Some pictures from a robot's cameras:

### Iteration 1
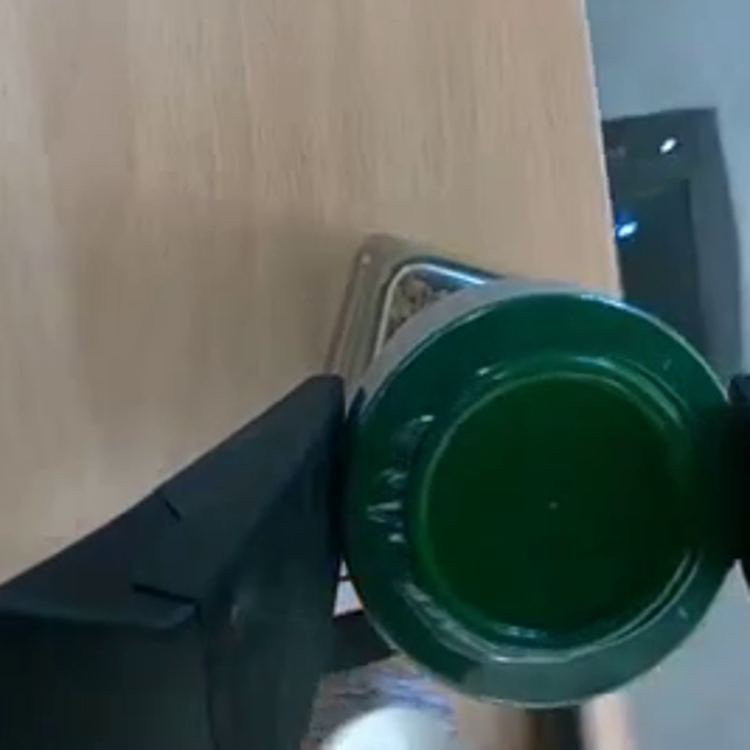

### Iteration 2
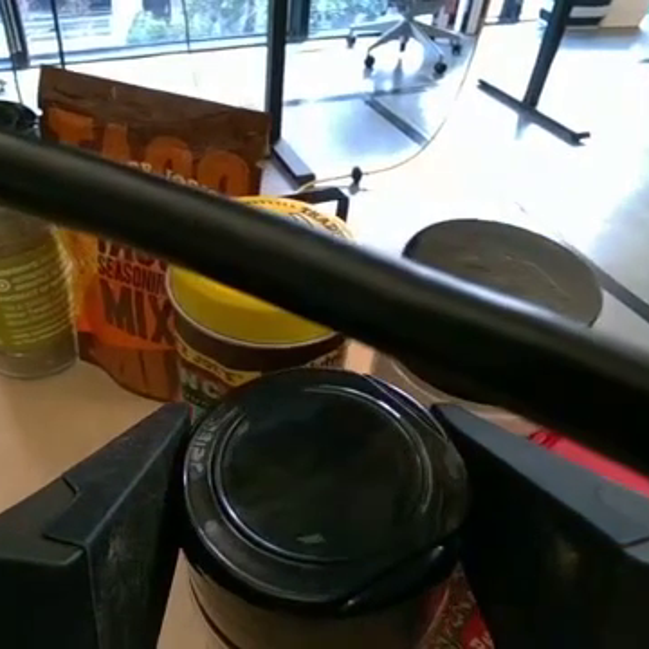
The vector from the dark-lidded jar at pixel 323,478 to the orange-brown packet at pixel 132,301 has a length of 14 centimetres.
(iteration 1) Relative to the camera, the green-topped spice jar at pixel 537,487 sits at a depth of 9 centimetres.
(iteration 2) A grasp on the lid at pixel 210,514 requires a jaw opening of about 4 centimetres.
